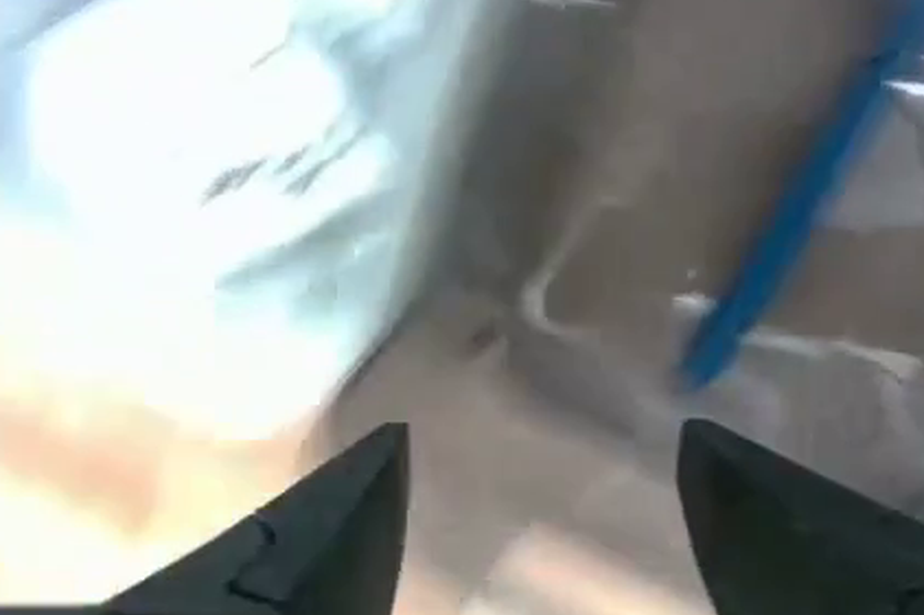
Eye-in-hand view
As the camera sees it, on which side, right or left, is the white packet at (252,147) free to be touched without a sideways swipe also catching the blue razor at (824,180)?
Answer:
left
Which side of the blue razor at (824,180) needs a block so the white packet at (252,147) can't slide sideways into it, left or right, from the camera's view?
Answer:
left
